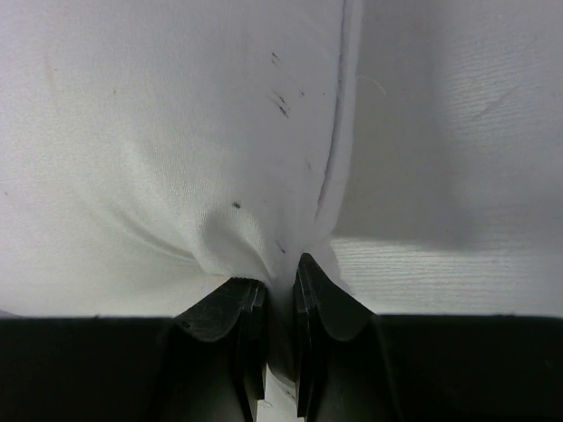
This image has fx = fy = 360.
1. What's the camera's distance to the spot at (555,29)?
7.4 inches.
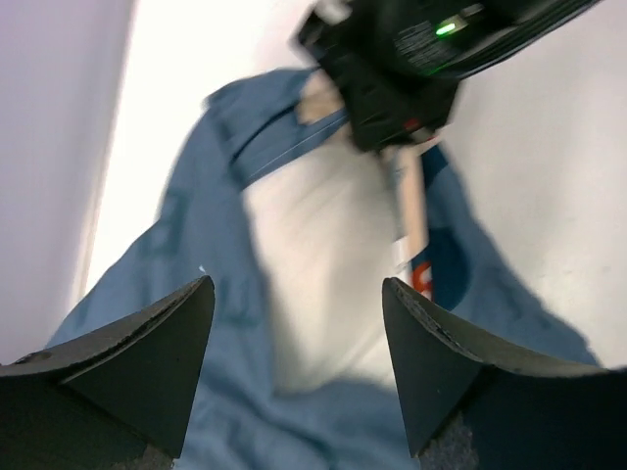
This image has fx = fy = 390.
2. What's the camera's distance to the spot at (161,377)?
3.8 inches.
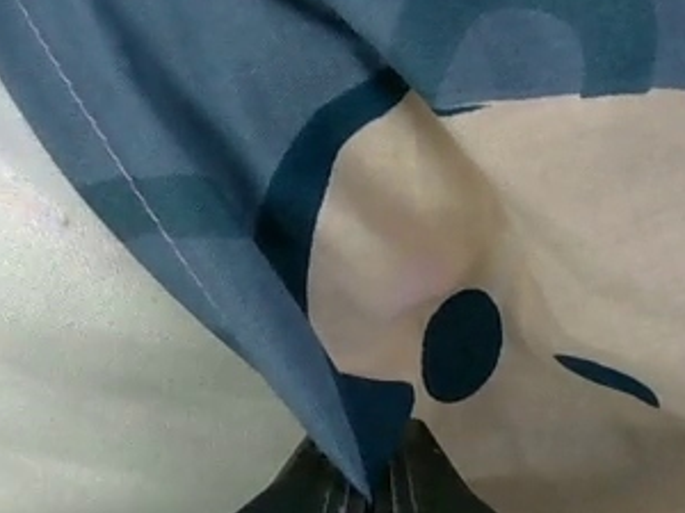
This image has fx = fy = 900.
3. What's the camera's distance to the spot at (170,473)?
6.2 inches.
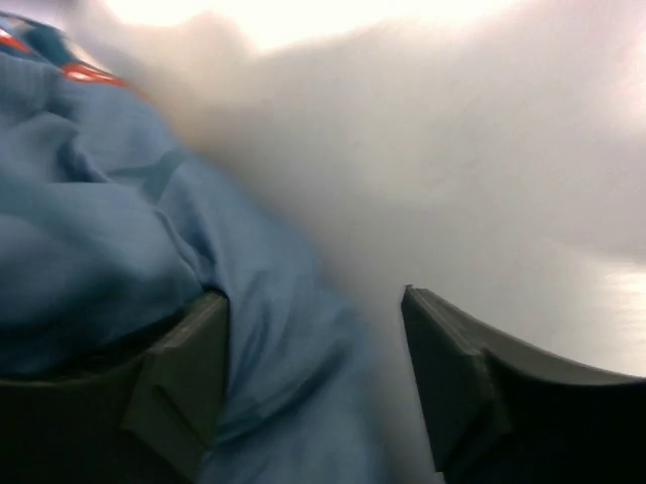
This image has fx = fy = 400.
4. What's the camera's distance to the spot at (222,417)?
5.2 inches.
